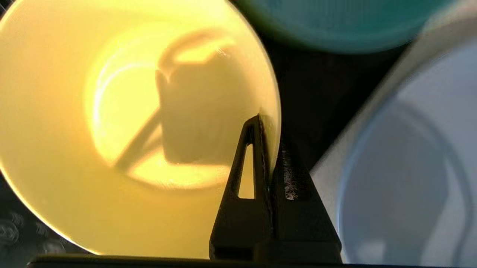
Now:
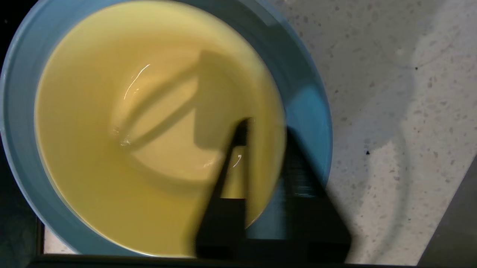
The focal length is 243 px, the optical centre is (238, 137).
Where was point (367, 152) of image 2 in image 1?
out of view
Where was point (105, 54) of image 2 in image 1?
out of view
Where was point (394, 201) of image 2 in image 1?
out of view
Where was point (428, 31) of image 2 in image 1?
out of view
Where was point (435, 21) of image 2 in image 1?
out of view
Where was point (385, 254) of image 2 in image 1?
out of view
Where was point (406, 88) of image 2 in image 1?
out of view
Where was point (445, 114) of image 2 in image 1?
out of view
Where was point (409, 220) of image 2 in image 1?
out of view
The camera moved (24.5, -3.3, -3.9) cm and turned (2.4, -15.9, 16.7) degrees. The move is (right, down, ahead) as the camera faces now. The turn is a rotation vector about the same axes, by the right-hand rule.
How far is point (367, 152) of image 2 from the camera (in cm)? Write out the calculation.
Match in image 1: out of view, so can't triangulate
Depth by eye ≈ 15.4 cm
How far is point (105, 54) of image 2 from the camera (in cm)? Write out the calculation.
Match in image 1: out of view, so can't triangulate
Depth by eye ≈ 13.1 cm
